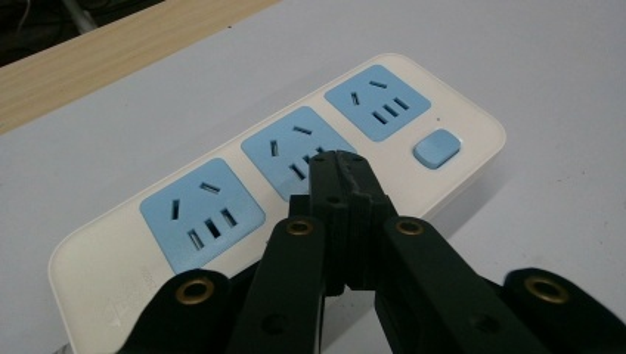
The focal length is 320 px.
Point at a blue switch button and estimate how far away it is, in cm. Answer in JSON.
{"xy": [437, 146], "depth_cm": 12.3}
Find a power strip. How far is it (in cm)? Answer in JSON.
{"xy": [387, 114], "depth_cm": 13.3}
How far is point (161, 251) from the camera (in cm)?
10.4
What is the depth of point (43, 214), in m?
0.144
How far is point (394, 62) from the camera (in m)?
0.150
